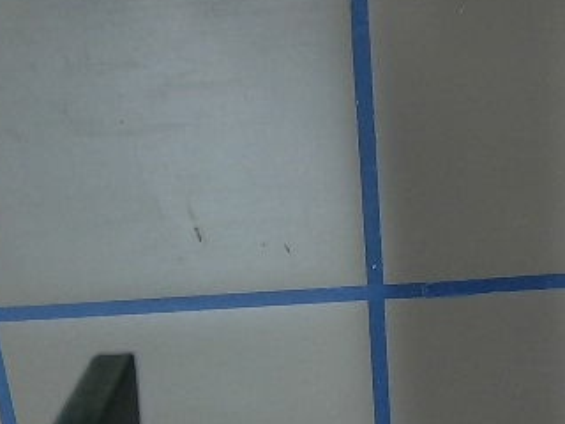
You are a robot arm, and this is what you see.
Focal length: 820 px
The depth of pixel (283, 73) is 17.4 in.
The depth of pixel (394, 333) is 18.8 in.
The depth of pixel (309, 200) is 18.1 in.
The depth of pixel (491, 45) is 16.9 in.
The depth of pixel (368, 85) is 17.4 in.
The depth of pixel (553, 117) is 17.2 in.
